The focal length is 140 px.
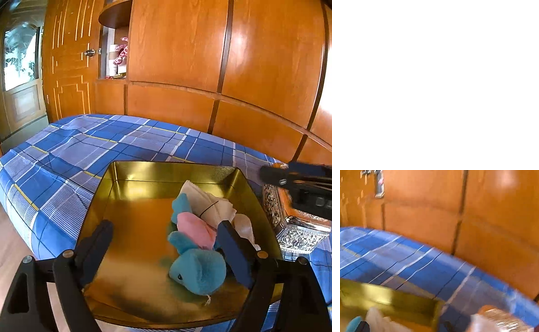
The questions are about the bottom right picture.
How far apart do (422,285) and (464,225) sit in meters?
0.260

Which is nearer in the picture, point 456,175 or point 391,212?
point 456,175

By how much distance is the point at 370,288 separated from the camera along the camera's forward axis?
272 millimetres

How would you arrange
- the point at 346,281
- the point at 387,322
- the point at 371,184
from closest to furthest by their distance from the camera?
the point at 387,322, the point at 346,281, the point at 371,184

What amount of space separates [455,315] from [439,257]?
24.4 centimetres

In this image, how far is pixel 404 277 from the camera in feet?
1.250

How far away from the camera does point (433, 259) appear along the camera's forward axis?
19.29 inches

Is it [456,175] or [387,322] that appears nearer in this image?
[387,322]

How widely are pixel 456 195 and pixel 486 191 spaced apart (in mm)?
106

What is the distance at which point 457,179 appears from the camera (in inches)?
17.11

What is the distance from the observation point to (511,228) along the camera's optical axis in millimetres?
406

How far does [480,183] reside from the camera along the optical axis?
0.405 m

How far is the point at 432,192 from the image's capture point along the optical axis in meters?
0.495

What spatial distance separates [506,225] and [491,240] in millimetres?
78

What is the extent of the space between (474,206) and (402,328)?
16.27 inches

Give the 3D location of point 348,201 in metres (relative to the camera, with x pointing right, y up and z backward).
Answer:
(-0.979, 0.650, -1.305)

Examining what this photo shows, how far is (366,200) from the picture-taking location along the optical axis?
0.735m

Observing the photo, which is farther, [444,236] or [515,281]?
[444,236]

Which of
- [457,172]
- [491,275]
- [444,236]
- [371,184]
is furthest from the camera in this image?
[371,184]

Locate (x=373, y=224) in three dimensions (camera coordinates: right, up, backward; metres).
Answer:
(-0.361, 0.168, -0.723)

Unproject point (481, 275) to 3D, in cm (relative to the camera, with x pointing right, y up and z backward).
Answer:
(14.7, -7.4, -46.1)

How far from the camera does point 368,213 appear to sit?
714 millimetres

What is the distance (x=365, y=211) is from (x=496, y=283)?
764 millimetres
